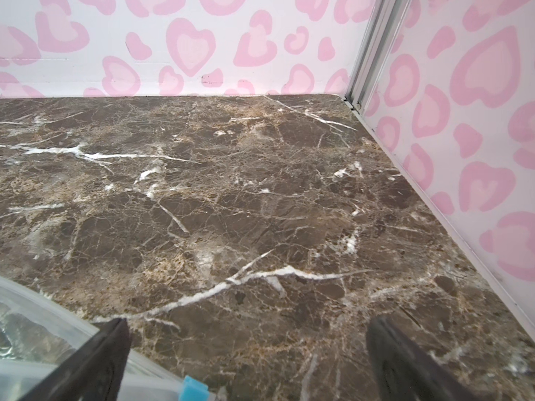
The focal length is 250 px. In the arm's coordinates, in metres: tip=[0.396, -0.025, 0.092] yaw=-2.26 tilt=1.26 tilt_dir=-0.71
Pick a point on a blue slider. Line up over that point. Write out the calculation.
Blue slider: at (196, 390)
Going straight down, the gripper lands at: (239, 380)
Offset right in the picture ~ -0.024 m
Offset up in the picture ~ -0.007 m
Picture right, in the arm's axes = (cos(yaw), sin(yaw)) = (cos(-2.26), sin(-2.26)) = (-0.636, -0.772)
Picture up, in the arm's axes = (-sin(yaw), cos(yaw)) = (0.772, -0.636)
Move = offset right * picture right + offset up * picture up = -0.024 * (-0.636, -0.772) + (-0.007) * (0.772, -0.636) = (0.010, 0.023) m
Target = tip + move = (0.396, -0.025) + (0.010, 0.023) = (0.406, -0.002) m
Distance to move = sqrt(0.010**2 + 0.023**2) = 0.025 m
Lined up before moving (within 0.02 m)? 0.025 >= 0.02, so no
